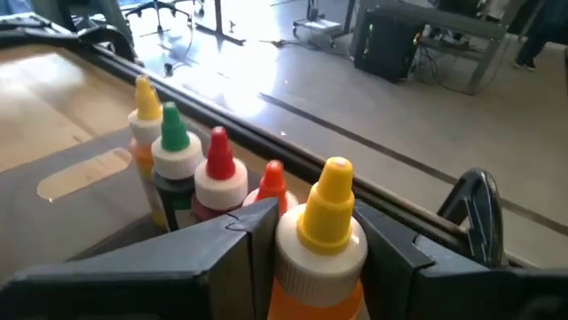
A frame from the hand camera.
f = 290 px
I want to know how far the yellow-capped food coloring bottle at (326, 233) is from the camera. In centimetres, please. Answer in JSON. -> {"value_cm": 7.5}
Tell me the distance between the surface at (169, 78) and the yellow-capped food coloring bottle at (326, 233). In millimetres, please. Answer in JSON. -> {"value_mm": 2460}
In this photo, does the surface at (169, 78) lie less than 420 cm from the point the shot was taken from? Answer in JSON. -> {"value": true}
